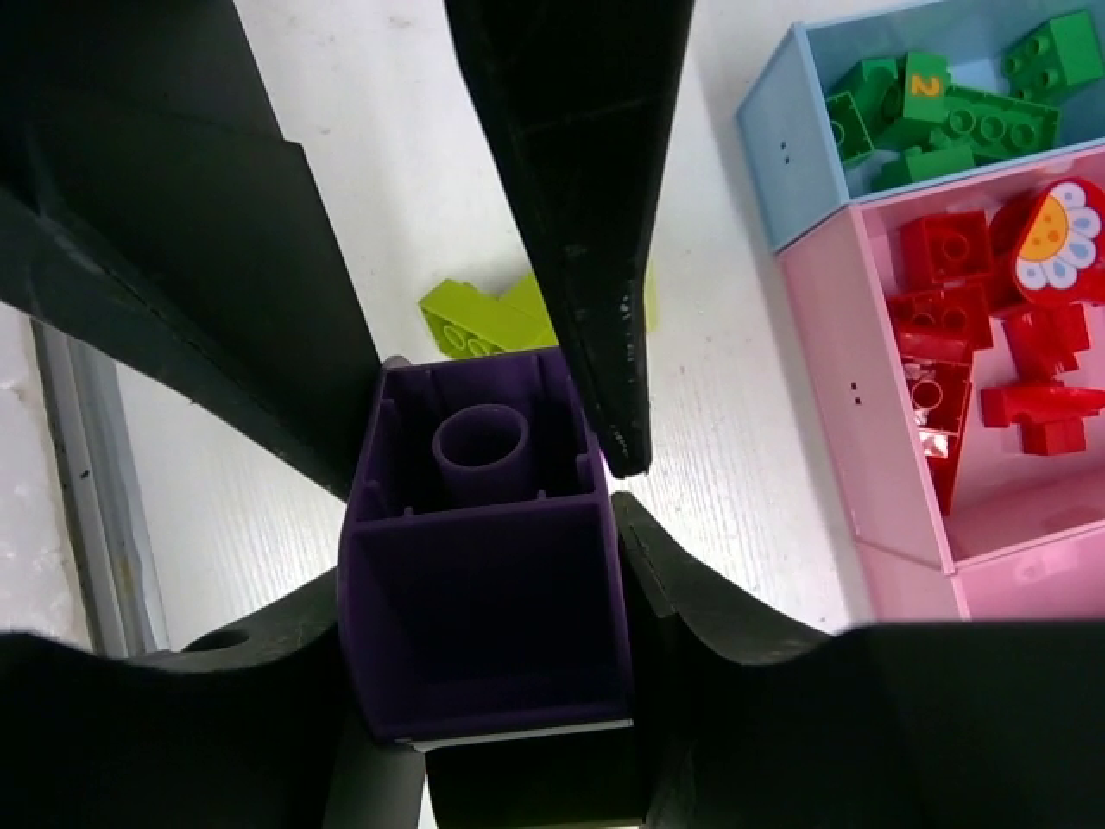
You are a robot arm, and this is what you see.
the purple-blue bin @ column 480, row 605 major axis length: 5.4 cm.
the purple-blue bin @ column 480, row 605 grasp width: 3.3 cm.
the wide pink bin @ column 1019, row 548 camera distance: 26.8 cm.
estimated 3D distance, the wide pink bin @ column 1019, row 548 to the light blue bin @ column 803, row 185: 17.1 cm.
